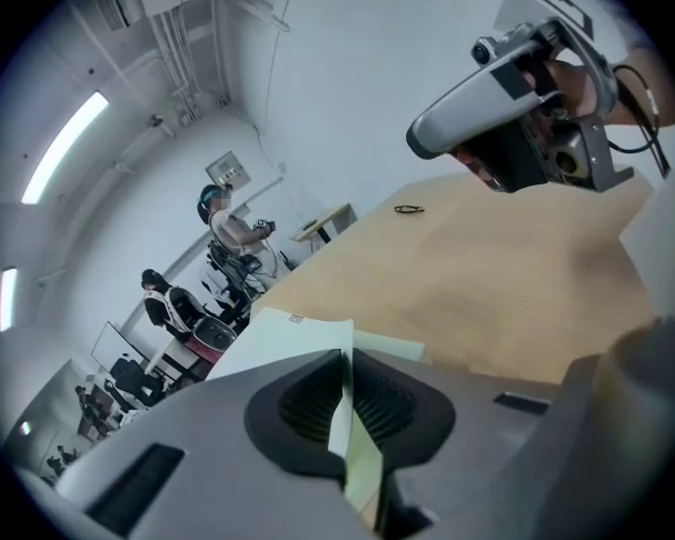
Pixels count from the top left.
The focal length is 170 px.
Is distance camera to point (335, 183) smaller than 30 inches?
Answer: No.
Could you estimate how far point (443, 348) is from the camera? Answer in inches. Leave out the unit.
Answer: 6.7
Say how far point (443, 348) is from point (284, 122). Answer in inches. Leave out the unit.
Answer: 82.1
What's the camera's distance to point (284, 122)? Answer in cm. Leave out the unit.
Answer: 134.2
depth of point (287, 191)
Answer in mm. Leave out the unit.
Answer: 2410
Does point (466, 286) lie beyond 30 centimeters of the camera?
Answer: No.
